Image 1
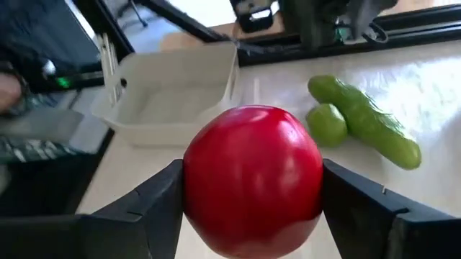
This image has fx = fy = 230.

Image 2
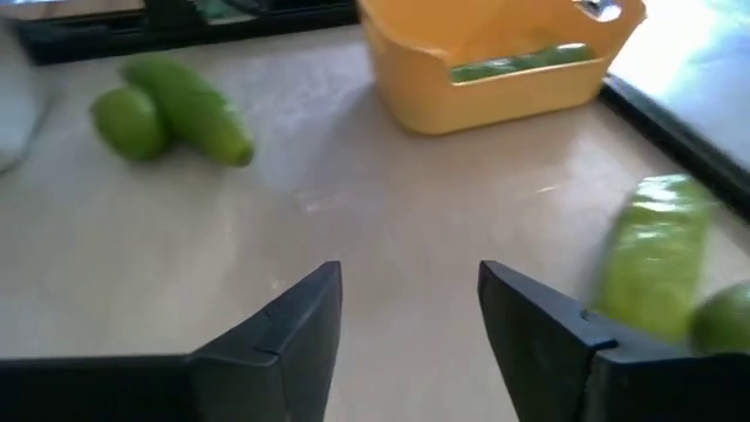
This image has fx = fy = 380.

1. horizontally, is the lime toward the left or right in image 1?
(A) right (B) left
A
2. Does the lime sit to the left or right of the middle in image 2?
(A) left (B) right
A
